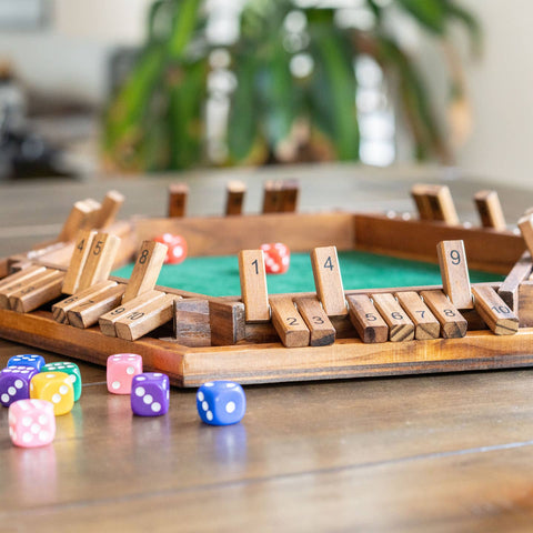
Q: The wooden numbered tile at 253,285 is less than 30 cm from camera, true? Return a boolean.
A: False
Q: what is distance of the yellow die at 53,390 to the camera
(Unit: cm) No need to be exact. Answer in a sentence.
A: That's 56 cm.
Q: distance between the yellow die at 53,390 and the wooden numbered tile at 253,285? (Unit: cm) No need to be exact. Tell me briefly.
A: Just about 10 cm.
Q: Which is farther out, the blue die at 221,402 or point 433,230? Answer in a sentence.
A: That's point 433,230.
Q: From the camera's point of view, is point 199,425 or point 297,247 farther away? Answer in a sentence.
A: It's point 297,247.
Q: the depth at the pink die at 31,423? (Unit: cm) No need to be exact. Answer in a sentence.
A: The depth is 53 cm.
Q: Estimate depth: point 318,396. (Unit: cm) No need to be exact. Tell me briefly.
A: 58 cm.
Q: I want to know how far the blue die at 221,402 is from the pink die at 31,423. (Unit: cm) No need to be exact. Tell me briefly.
A: About 7 cm apart.
